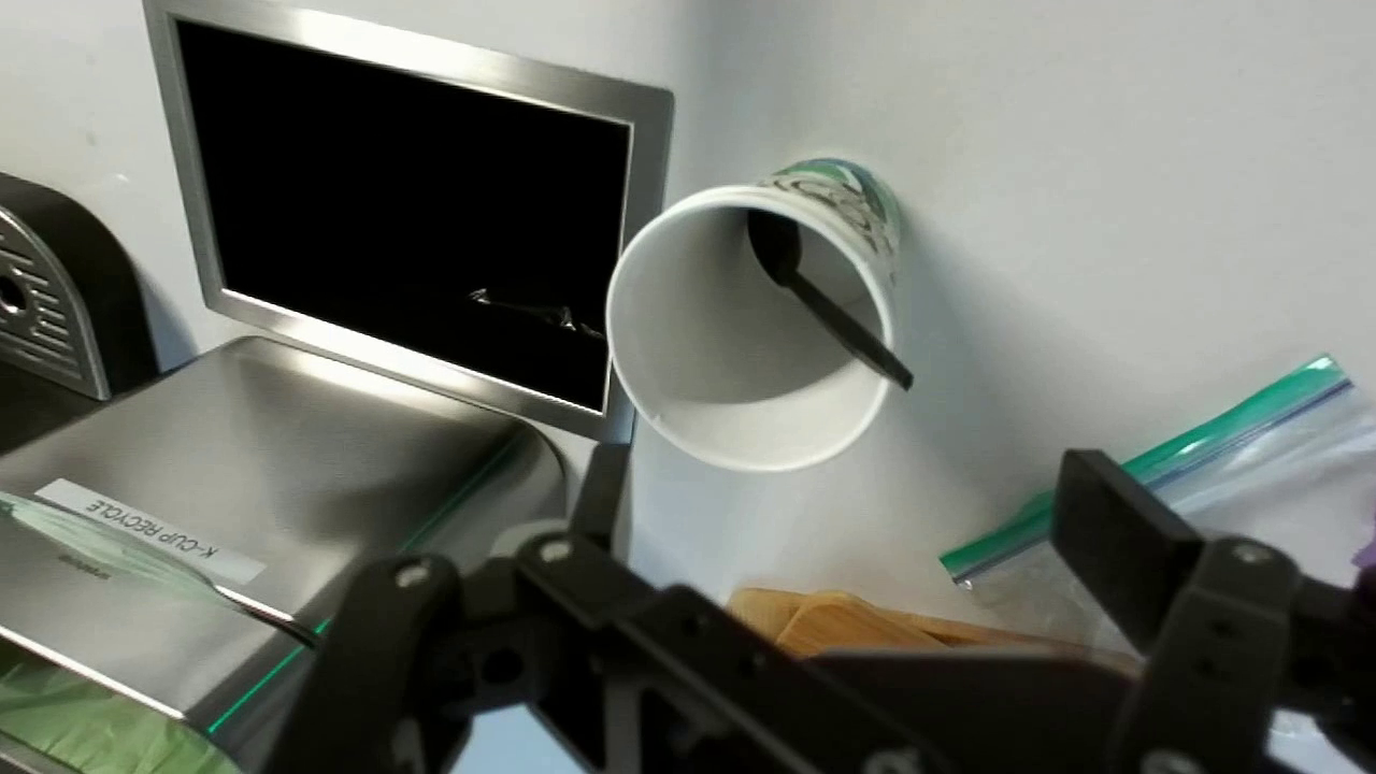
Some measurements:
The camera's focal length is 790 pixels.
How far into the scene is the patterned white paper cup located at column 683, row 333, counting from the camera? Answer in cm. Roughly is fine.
28 cm

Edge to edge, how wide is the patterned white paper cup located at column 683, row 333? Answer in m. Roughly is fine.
0.09 m

